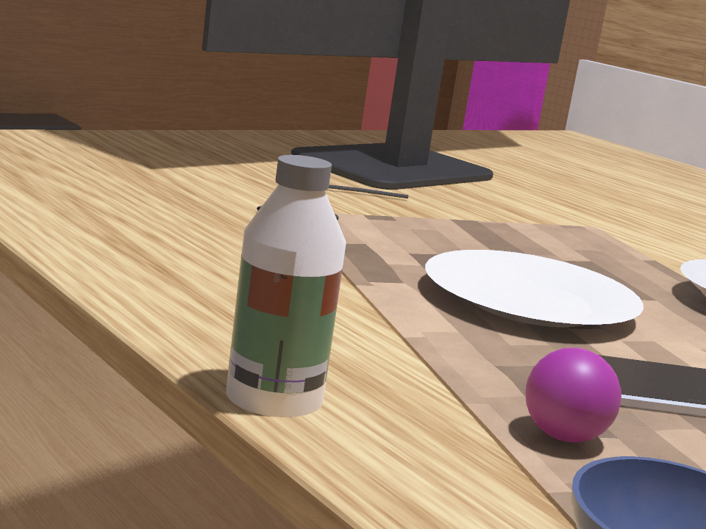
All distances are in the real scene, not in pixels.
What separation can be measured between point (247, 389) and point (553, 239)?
0.547 meters

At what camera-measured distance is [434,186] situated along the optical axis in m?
1.234

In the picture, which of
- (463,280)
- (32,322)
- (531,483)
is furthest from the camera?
(32,322)

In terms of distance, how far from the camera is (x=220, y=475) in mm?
2368

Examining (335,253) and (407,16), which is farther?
(407,16)

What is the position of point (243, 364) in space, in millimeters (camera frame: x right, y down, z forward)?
(-62, 57, 594)

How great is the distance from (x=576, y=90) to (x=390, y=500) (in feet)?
4.590

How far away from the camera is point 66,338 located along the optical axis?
2982 mm

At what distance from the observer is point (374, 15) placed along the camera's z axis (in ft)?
3.922

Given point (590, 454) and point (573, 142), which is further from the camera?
point (573, 142)

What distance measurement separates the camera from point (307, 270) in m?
0.572

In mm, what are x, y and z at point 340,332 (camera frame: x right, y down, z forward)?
(-9, 48, 738)

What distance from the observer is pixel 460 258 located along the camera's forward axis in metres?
0.900

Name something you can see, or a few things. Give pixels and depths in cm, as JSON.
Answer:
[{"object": "ball", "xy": [573, 394], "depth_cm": 58.4}, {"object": "bottle", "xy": [287, 294], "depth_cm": 57.4}]

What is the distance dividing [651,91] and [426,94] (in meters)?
0.588

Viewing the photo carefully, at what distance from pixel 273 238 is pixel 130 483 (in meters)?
1.835

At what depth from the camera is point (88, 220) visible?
2.982 ft

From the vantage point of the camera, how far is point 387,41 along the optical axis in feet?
4.013
